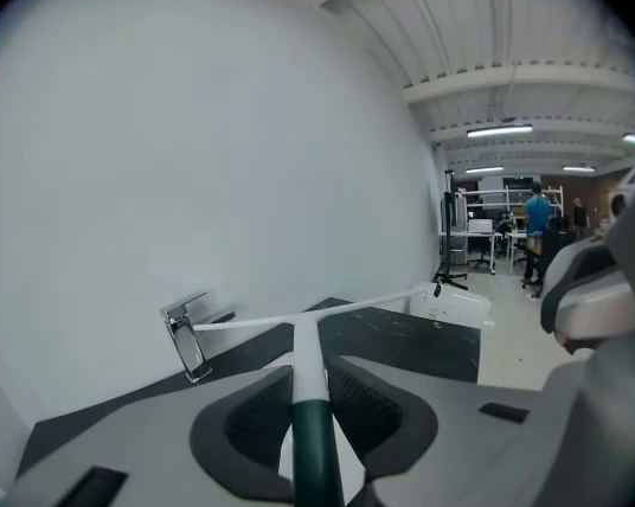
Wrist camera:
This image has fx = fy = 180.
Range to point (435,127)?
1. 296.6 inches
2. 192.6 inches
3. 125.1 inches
3
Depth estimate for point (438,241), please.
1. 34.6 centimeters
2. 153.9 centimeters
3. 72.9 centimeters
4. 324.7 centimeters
4
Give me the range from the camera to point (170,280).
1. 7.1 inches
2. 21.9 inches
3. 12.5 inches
3
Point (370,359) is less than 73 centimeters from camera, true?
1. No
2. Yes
2
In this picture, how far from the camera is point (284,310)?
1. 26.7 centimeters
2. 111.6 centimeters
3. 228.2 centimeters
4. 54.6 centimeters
4
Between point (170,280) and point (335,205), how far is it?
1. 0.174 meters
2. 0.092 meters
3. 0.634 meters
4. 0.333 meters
3
